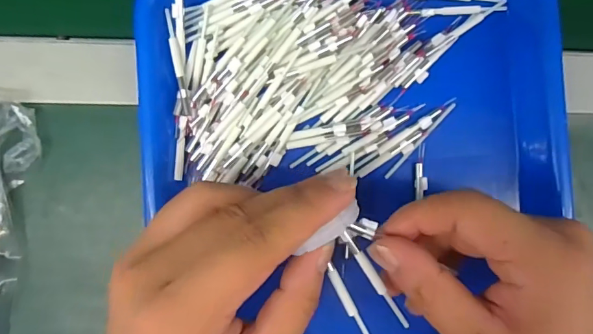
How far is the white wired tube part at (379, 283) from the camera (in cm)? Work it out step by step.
Opposite edges: (347, 228), (404, 328)
True size ≈ 5.6 cm
Size in the image = √((404 − 347)² + (328 − 228)²) = 115 px
Focal length ≈ 440 px
Depth = focal length × true size ÷ size in the image = 440 × 5.6 ÷ 115 = 21.4 cm
